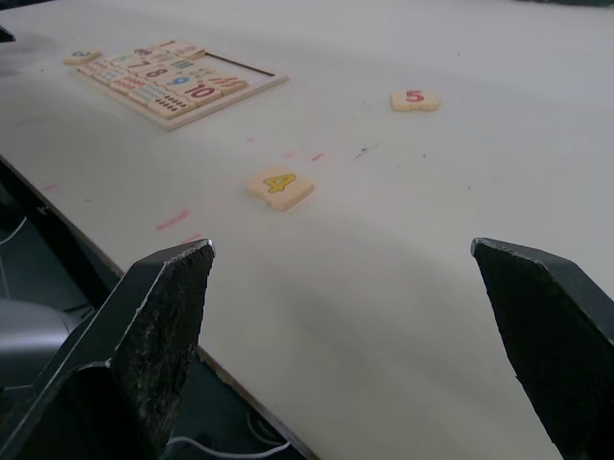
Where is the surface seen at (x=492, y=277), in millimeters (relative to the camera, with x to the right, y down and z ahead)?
(46, 12, 93)

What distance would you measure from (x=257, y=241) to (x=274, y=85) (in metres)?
0.20

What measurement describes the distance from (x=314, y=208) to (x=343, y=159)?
5.3 cm

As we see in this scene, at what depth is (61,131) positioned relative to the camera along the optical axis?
0.30m

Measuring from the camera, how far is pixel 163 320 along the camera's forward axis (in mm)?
70

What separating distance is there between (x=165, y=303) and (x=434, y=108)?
0.28 m

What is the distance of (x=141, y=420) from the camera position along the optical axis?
6.0cm

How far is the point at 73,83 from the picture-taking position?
375mm

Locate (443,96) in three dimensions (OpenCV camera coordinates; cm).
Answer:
(11.4, -10.9, 30.9)

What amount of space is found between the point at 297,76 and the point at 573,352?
0.34 metres

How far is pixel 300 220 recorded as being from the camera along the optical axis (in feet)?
0.68

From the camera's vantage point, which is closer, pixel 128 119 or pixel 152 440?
pixel 152 440

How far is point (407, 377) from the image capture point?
0.443ft

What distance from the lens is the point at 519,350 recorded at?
0.08m

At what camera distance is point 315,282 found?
6.86 inches

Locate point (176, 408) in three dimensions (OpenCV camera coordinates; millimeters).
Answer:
(-25, 35, 73)

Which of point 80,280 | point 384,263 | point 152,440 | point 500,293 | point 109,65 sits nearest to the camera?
point 152,440

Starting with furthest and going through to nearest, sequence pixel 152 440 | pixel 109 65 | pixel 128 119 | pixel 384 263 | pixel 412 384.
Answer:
1. pixel 109 65
2. pixel 128 119
3. pixel 384 263
4. pixel 412 384
5. pixel 152 440

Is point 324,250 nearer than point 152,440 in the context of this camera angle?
No

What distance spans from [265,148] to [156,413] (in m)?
0.22

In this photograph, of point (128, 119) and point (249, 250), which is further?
point (128, 119)

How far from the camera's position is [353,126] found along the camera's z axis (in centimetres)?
28.1

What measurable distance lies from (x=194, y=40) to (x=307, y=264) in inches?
15.41
